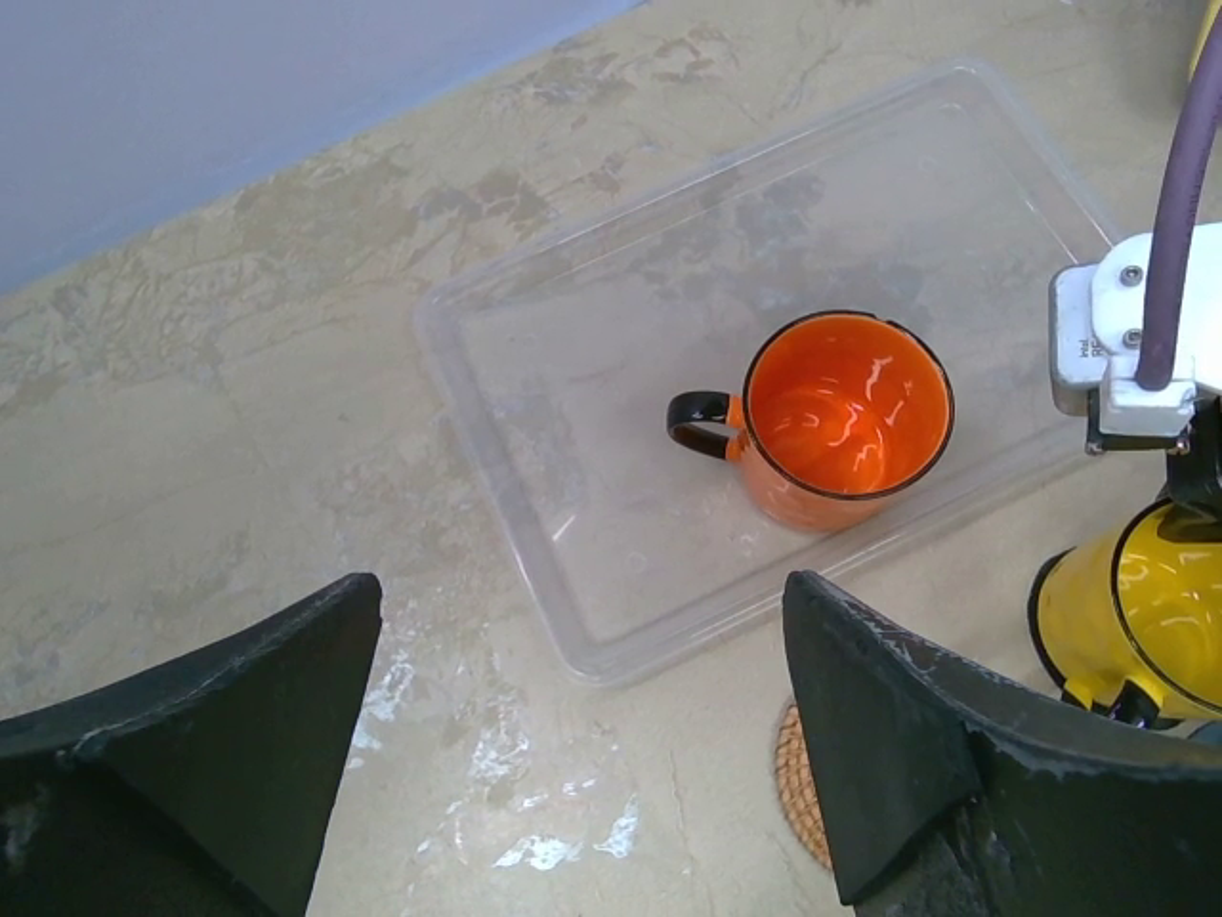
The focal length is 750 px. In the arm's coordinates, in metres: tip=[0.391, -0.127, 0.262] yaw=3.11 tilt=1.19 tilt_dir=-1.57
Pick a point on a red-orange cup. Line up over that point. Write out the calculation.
Red-orange cup: at (842, 419)
Going straight down, the gripper lands at: (639, 679)
Error right in the picture ≈ 0.111 m
Error up in the picture ≈ 0.133 m
Picture right, in the arm's axes = (cos(yaw), sin(yaw)) = (cos(3.11), sin(3.11)) = (-1.000, 0.032)
Picture up, in the arm's axes = (-sin(yaw), cos(yaw)) = (-0.032, -1.000)
Move = error right × picture right + error up × picture up = 0.111 × (-1.000, 0.032) + 0.133 × (-0.032, -1.000) = (-0.115, -0.129) m
New position = tip + move = (0.391, -0.127) + (-0.115, -0.129) = (0.276, -0.256) m
Distance to move = √((-0.115)² + (-0.129)²) = 0.173 m
Lined up already (within 0.02 m)? 0.173 ≥ 0.02, so no
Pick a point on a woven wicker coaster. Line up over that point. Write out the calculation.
Woven wicker coaster: at (795, 784)
Going straight down, the gripper lands at: (639, 679)
Error right in the picture ≈ 0.075 m
Error up in the picture ≈ -0.049 m
Picture right, in the arm's axes = (cos(yaw), sin(yaw)) = (cos(3.11), sin(3.11)) = (-1.000, 0.032)
Picture up, in the arm's axes = (-sin(yaw), cos(yaw)) = (-0.032, -1.000)
Move = error right × picture right + error up × picture up = 0.075 × (-1.000, 0.032) + (-0.049) × (-0.032, -1.000) = (-0.073, 0.051) m
New position = tip + move = (0.391, -0.127) + (-0.073, 0.051) = (0.318, -0.076) m
Distance to move = √((-0.073)² + 0.051²) = 0.089 m
Lined up already (within 0.02 m)? 0.089 ≥ 0.02, so no
